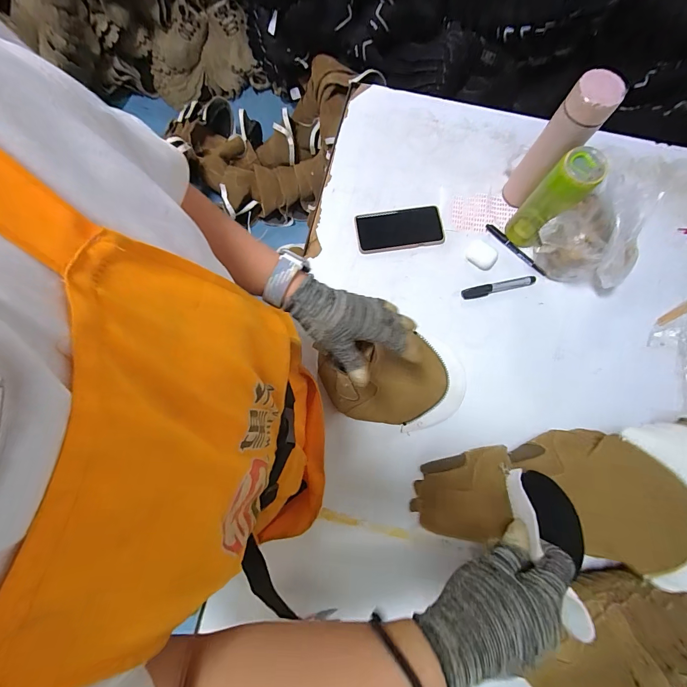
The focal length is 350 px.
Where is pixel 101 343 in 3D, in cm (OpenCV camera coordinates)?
(-12.3, 0.0, 17.9)

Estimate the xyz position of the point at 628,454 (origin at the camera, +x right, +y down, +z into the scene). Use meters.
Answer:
(0.357, 0.139, 0.441)

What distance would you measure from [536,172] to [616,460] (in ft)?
1.587

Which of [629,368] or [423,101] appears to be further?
[423,101]

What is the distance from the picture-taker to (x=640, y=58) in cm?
118.7

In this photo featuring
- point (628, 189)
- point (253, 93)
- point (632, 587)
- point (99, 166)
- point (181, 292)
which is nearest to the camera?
point (99, 166)

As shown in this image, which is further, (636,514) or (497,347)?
(497,347)

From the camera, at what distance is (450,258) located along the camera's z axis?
670 millimetres

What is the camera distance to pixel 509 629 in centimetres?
25.6

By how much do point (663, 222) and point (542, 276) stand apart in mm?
294

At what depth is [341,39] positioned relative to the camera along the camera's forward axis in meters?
1.349

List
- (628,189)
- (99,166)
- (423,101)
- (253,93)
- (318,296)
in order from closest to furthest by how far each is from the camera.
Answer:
(99,166) < (318,296) < (628,189) < (423,101) < (253,93)

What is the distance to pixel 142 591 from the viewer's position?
0.188 metres

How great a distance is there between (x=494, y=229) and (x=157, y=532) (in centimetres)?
71.4

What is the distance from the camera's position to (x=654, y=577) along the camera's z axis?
1.389ft

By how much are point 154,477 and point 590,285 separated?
29.56 inches

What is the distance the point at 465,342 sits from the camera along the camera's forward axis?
642mm

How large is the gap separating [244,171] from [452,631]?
1.656 m

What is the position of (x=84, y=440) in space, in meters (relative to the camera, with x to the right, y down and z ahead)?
(-0.123, 0.046, 0.167)

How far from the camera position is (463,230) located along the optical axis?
68.7cm

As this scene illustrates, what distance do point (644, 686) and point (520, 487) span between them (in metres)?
0.287

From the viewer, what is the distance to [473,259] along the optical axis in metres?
0.667
